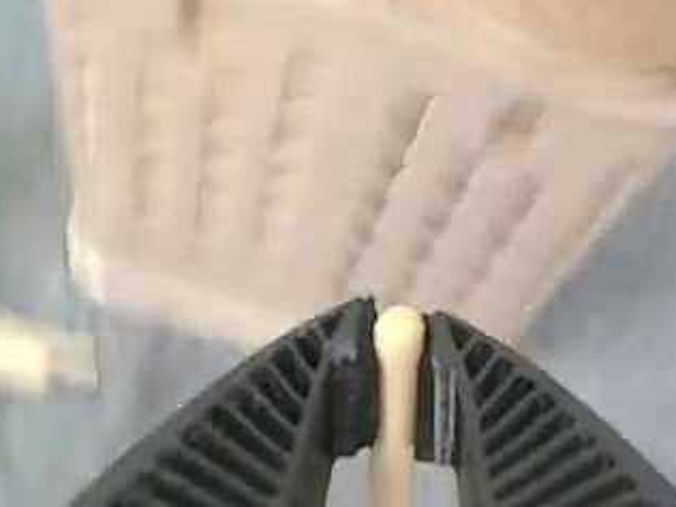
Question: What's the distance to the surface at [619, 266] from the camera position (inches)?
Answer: 12.8 inches

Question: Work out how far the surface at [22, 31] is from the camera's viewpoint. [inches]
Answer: 13.1 inches

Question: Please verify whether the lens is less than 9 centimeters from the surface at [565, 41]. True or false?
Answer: False

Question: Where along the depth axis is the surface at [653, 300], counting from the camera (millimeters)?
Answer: 322 millimeters

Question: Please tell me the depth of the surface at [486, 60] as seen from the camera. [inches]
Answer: 7.3 inches

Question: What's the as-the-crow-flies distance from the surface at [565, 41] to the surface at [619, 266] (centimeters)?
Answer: 16.1 centimeters

